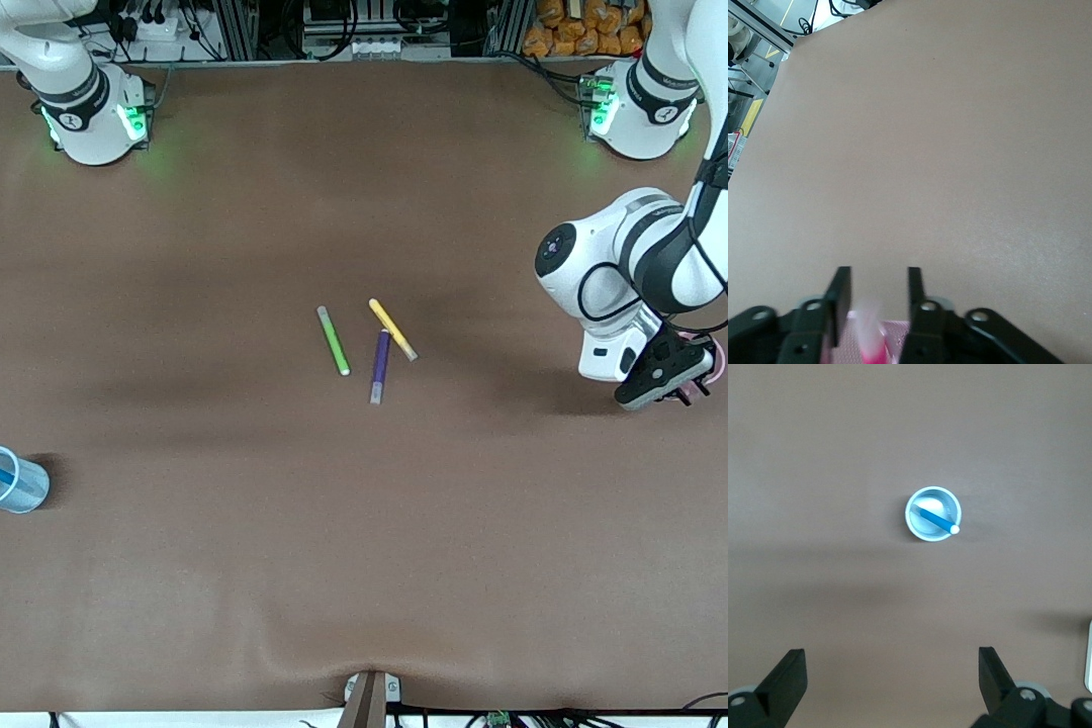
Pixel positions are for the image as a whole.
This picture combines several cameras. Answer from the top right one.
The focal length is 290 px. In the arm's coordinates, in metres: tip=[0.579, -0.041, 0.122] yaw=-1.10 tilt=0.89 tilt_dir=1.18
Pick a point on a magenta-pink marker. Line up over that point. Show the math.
Magenta-pink marker: at (874, 346)
Where the gripper would land: (975, 316)
Gap right in the picture ≈ -0.081 m
Gap up in the picture ≈ -0.020 m
Picture right, in the arm's axes = (cos(yaw), sin(yaw)) = (cos(-1.10), sin(-1.10)) = (0.454, -0.891)
Picture up, in the arm's axes = (-sin(yaw), cos(yaw)) = (0.891, 0.454)
Move = gap right * picture right + gap up * picture up = -0.081 * (0.454, -0.891) + (-0.020) * (0.891, 0.454) = (-0.055, 0.063) m
Target = tip + move = (0.579, -0.041) + (-0.055, 0.063) = (0.524, 0.022) m
Length of the move = sqrt((-0.055)^2 + 0.063^2) = 0.084 m
Already lined up (within 0.02 m)? 0.084 >= 0.02, so no
